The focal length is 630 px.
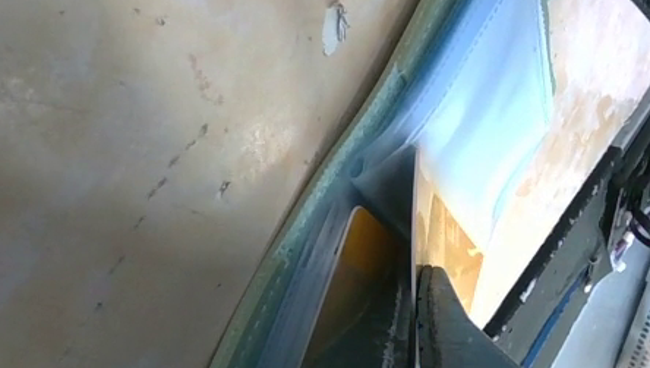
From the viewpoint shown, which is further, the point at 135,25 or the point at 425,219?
the point at 425,219

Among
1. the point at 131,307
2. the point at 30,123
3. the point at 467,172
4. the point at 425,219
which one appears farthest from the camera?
the point at 467,172

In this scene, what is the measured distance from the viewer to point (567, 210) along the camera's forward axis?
33.5 cm

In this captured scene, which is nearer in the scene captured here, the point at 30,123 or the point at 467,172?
the point at 30,123

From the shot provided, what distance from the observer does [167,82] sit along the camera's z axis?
9.1 centimetres

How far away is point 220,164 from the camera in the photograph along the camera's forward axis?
10.4 cm

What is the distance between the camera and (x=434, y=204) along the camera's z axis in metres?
0.16

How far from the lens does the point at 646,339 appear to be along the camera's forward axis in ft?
2.65

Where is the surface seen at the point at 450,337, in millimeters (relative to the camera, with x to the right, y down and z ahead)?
(19, 24, 96)

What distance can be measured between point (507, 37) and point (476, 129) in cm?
2.7

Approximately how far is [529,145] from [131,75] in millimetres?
163

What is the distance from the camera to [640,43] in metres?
0.33

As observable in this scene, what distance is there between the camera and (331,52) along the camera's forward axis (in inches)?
4.58

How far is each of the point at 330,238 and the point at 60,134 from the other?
0.06 m

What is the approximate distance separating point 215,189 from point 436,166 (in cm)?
7.3

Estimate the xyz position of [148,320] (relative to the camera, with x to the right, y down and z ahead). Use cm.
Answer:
(-2.7, 2.1, 10.3)

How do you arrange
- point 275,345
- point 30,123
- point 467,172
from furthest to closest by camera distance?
1. point 467,172
2. point 275,345
3. point 30,123

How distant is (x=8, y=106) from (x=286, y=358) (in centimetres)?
7.5

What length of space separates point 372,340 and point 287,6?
0.179 ft

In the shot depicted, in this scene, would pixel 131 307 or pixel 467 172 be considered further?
pixel 467 172

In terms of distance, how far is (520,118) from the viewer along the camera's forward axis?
199 mm

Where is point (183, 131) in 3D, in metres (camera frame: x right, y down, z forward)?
(-0.020, -0.008, 0.096)

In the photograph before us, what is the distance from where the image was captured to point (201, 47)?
0.09m
